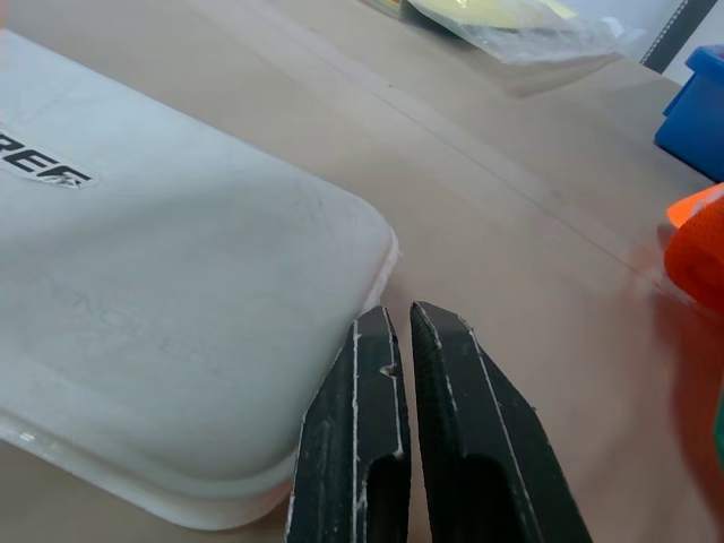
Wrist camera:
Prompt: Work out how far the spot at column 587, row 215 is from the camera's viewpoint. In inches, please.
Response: 8.6

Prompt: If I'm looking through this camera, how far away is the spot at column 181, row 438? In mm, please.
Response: 70

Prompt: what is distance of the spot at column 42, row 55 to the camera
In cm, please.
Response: 14.1

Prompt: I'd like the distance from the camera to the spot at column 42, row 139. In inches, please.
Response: 4.4

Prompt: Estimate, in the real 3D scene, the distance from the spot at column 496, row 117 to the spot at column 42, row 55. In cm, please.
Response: 23.0

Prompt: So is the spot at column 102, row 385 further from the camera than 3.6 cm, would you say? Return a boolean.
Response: True

